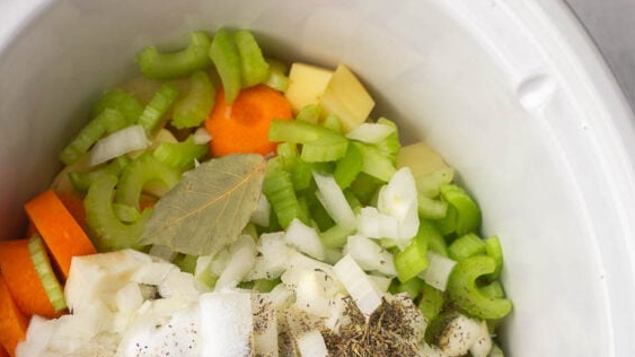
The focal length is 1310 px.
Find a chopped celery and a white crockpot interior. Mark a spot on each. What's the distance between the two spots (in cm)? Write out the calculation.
Chopped celery: at (107, 218), depth ≈ 42.1 cm
White crockpot interior: at (546, 338), depth ≈ 39.7 cm
Offset across the image ≈ 14.0 cm
Depth offset = 42.1 - 39.7 = 2.4 cm
Distance = sqrt(offset across the image^2 + depth offset^2) = sqrt(14.0^2 + 2.4^2) = 14.2 cm
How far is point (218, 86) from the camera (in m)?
0.429
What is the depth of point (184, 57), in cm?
42.0
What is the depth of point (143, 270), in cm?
41.2
